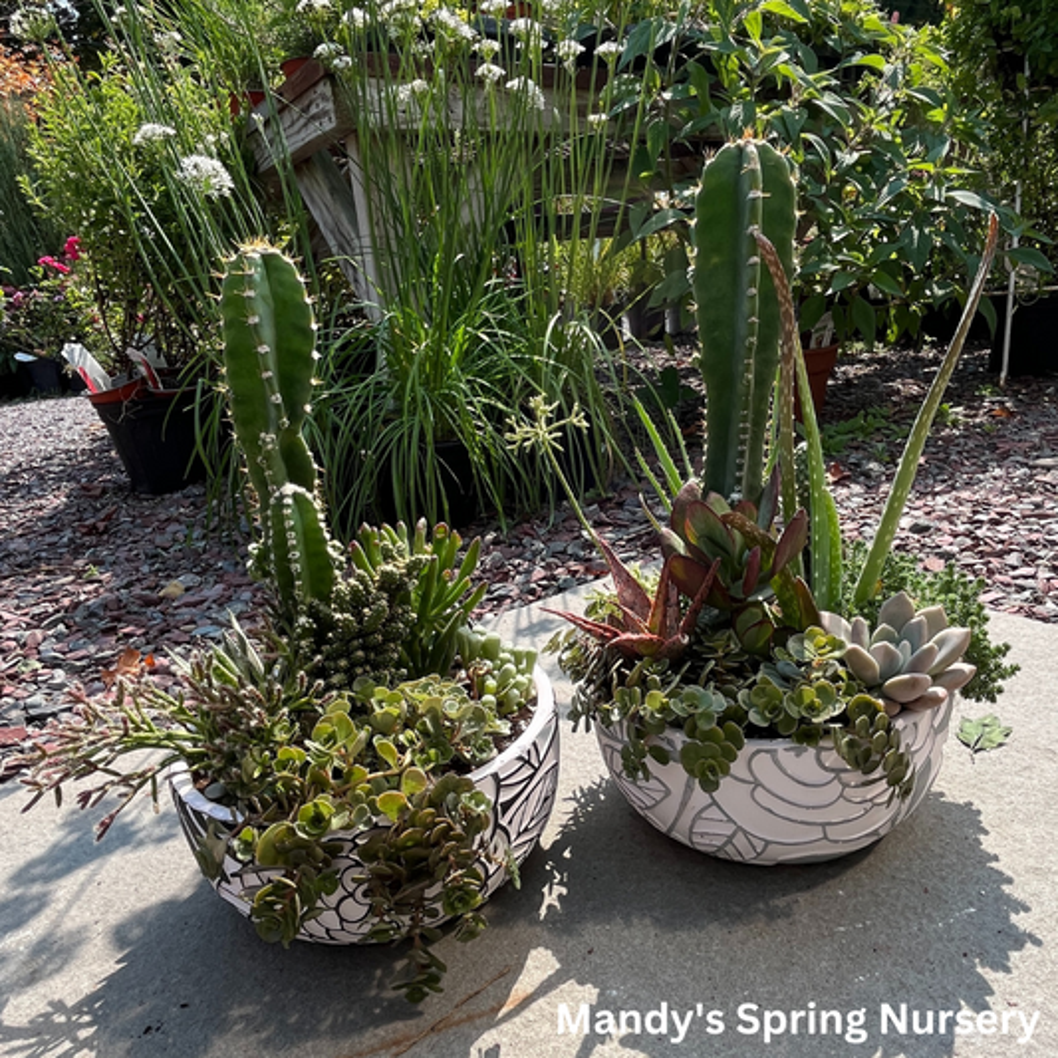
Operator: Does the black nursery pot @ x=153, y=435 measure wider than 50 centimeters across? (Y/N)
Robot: N
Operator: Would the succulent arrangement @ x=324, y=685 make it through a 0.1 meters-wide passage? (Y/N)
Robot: N
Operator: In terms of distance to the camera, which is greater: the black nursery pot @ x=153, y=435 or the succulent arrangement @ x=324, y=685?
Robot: the black nursery pot
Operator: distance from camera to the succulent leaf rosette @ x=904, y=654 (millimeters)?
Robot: 832 millimeters
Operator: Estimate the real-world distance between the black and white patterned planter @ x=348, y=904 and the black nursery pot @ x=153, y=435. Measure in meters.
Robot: 1.430 meters
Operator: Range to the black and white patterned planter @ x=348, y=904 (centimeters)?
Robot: 77.8 centimeters
